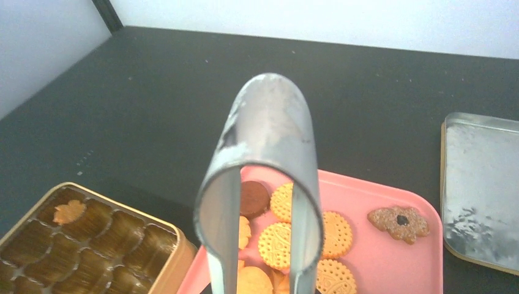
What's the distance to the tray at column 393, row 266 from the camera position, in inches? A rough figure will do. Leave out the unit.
10

